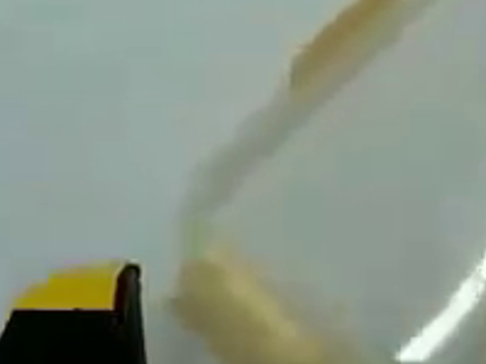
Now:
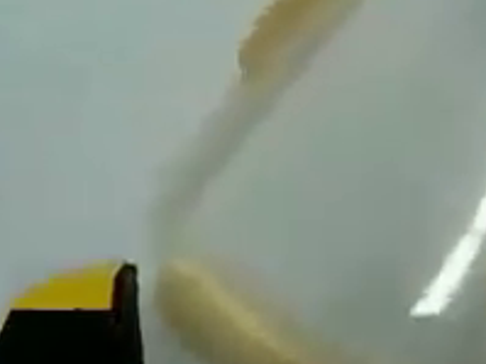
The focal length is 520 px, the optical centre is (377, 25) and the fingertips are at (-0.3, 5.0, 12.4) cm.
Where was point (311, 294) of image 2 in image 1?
[331, 296]
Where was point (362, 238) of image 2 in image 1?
[387, 250]
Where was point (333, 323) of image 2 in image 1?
[350, 324]
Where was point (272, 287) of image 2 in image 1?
[293, 287]
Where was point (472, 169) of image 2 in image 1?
out of view
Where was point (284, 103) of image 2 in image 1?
[318, 119]
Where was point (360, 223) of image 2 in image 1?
[386, 236]
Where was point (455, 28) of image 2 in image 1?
out of view
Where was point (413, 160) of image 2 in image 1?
[442, 183]
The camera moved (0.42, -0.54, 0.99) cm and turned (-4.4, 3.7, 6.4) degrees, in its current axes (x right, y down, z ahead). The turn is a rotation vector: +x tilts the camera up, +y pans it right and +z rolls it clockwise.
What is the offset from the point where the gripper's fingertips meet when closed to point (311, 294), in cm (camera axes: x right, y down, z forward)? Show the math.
In image 1: (331, 296)
Lens distortion: significant, but it mostly cancels in the depth
Corrected for the turn = (331, 296) rotated by (4.4, -3.7, -6.4) degrees = (327, 254)
Parallax in y = 254 − 294 = -40 px
Pixels from centre = 254 − 25 = 229 px
Depth = (focal length × move down − pixels from centre × move ahead) / parallax = (520 × (-0.54) − 229 × 0.99) / (-40) = (-280.8 − 226.71) / (-40) = -507.51 / (-40) = 12.7 cm
Right of the camera ≈ -1.8 cm
Down from the camera ≈ 7.3 cm
From the fingertips = (right, down, depth) − fingertips = (-1.8, 7.3, 12.7) − (-0.3, 5.0, 12.4) = (-1.5, 2.3, 0.3) cm
Would closing now pinch that exact spot? no
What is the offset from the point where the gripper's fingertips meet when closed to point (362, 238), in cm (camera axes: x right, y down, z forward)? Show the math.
In image 1: (387, 250)
Lens distortion: significant, but it mostly cancels in the depth
Corrected for the turn = (387, 250) rotated by (4.4, -3.7, -6.4) degrees = (376, 203)
Parallax in y = 203 − 238 = -35 px
Pixels from centre = 203 − 25 = 178 px
Depth = (focal length × move down − pixels from centre × move ahead) / parallax = (520 × (-0.54) − 178 × 0.99) / (-35) = (-280.8 − 176.22) / (-35) = -457.02 / (-35) = 13.1 cm
Right of the camera ≈ -0.4 cm
Down from the camera ≈ 5.7 cm
From the fingertips = (right, down, depth) − fingertips = (-0.4, 5.7, 13.1) − (-0.3, 5.0, 12.4) = (-0.1, 0.7, 0.7) cm
Would closing now pinch that exact spot? maybe
